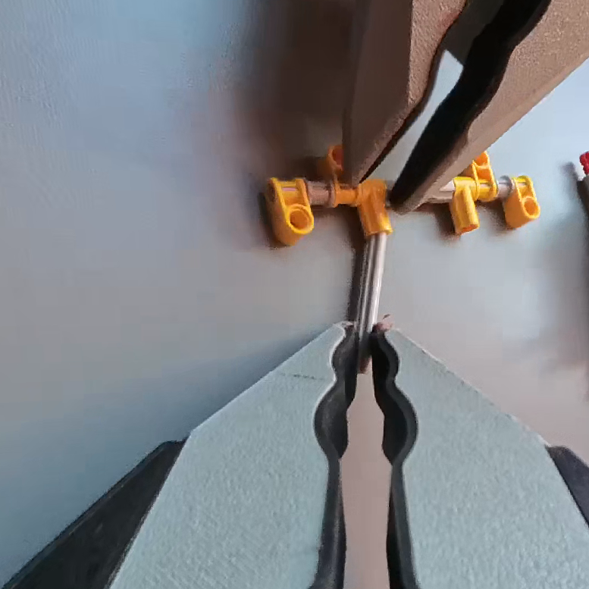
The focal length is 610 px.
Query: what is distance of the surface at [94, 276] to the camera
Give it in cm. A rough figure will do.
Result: Roughly 14 cm
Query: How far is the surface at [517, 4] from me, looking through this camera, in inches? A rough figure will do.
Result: Roughly 6 in
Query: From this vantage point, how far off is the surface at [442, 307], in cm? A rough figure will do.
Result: Roughly 17 cm
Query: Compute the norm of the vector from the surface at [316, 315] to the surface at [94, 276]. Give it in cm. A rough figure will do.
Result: Roughly 5 cm
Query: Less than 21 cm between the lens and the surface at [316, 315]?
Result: Yes
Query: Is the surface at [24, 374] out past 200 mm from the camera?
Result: No
